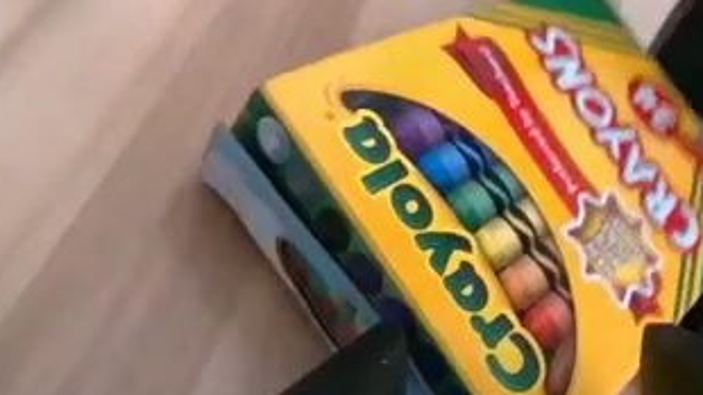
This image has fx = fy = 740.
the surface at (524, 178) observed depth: 4.9 inches
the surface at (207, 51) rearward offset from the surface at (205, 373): 1.0 inches
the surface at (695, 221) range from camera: 5.6 inches
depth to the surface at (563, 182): 5.0 inches
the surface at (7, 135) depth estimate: 4.8 inches
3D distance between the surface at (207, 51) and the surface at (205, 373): 2.4 inches
